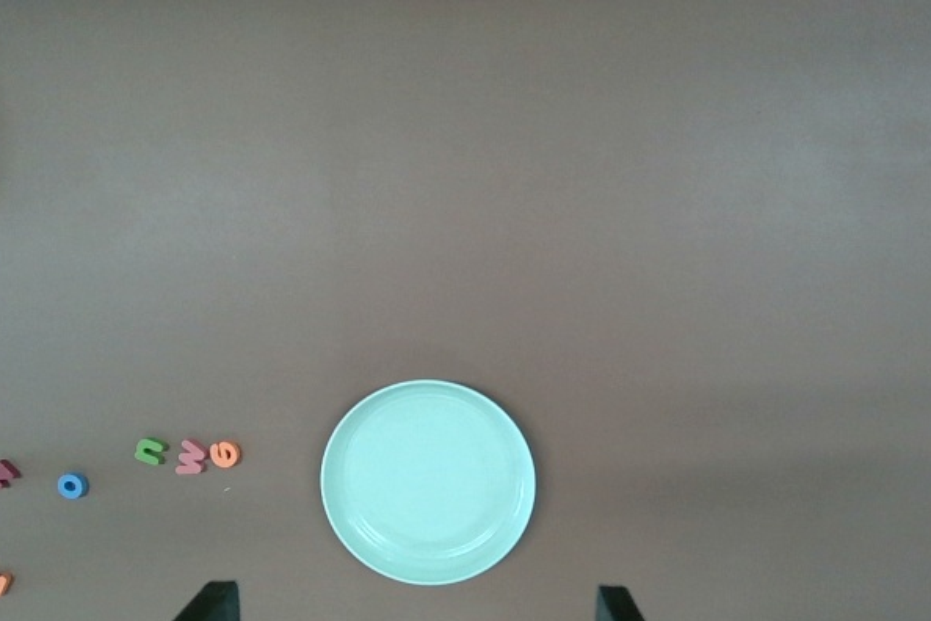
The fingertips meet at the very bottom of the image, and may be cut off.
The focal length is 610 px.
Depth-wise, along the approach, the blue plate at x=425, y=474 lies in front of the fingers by 41 centimetres.
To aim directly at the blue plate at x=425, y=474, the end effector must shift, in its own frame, down.
